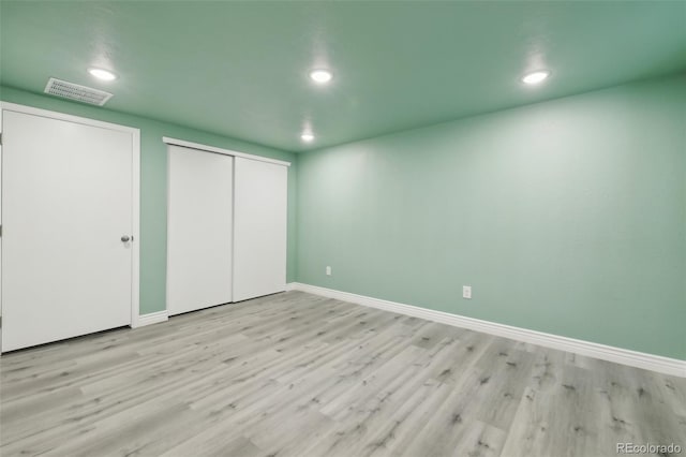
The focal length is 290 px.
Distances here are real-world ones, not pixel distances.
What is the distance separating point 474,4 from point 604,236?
2260 mm

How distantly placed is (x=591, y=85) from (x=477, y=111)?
0.91m

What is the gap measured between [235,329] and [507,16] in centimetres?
347

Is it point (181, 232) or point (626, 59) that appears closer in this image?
point (626, 59)

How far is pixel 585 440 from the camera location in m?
1.58

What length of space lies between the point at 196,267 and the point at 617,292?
4.47 meters

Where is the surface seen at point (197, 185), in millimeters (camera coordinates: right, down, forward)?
(-1897, -567, 3781)

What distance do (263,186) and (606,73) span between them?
13.3 feet

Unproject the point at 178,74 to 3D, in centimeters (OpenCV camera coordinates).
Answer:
(-132, -123, 232)

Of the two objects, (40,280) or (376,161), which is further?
(376,161)

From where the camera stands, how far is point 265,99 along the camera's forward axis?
277 centimetres

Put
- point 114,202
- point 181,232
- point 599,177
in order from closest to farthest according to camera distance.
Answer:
point 599,177
point 114,202
point 181,232

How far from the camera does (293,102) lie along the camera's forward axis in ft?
9.30

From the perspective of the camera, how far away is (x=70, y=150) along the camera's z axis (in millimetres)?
2824

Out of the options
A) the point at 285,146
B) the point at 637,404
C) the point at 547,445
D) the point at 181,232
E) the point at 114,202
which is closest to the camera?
the point at 547,445

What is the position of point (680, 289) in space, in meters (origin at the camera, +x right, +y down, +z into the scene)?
(2.64, 0.47, 2.27)

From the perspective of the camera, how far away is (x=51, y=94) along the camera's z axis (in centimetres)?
268

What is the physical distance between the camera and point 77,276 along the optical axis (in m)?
2.87

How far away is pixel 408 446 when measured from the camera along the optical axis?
1.53m

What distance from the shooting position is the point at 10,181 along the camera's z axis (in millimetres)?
2535

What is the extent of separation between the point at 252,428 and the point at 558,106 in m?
3.59

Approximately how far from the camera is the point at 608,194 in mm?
2520

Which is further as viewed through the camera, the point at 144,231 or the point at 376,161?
the point at 376,161
